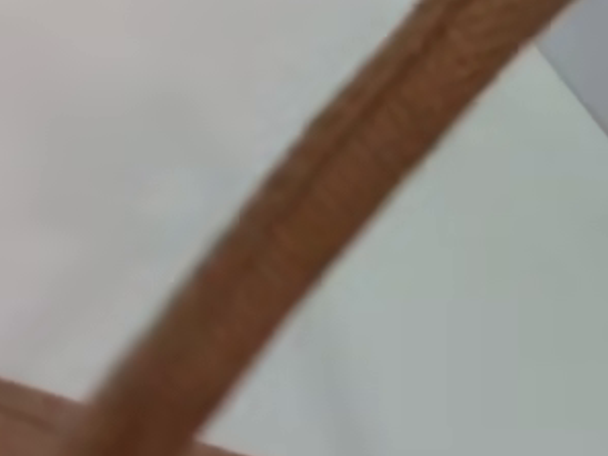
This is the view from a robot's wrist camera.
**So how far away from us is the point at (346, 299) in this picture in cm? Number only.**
44.0

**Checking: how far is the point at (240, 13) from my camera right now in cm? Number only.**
57.3

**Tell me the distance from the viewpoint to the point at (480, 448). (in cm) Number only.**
40.0

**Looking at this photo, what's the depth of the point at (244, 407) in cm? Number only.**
38.9

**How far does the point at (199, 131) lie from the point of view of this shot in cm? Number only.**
49.5

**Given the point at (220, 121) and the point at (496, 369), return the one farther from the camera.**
point at (220, 121)

